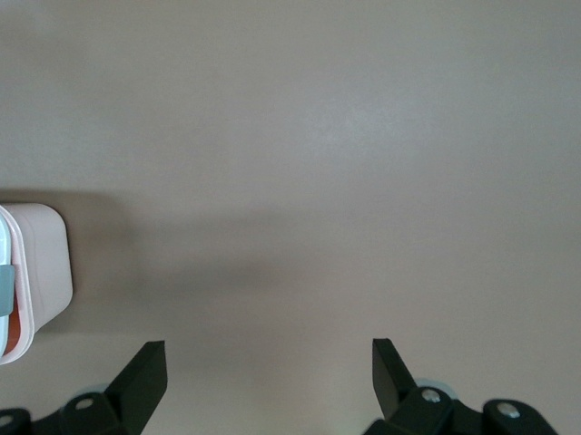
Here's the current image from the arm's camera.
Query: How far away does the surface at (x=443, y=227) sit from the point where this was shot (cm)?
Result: 58.3 cm
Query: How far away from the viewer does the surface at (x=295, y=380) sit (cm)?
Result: 63.4 cm
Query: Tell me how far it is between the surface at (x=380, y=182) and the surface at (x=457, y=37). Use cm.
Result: 24.9 cm
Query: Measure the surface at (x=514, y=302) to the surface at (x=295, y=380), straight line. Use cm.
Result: 40.7 cm
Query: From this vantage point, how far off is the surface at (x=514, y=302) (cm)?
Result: 60.0 cm
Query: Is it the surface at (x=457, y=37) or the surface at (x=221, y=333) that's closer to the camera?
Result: The surface at (x=457, y=37)
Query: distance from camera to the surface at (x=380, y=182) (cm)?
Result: 57.4 cm
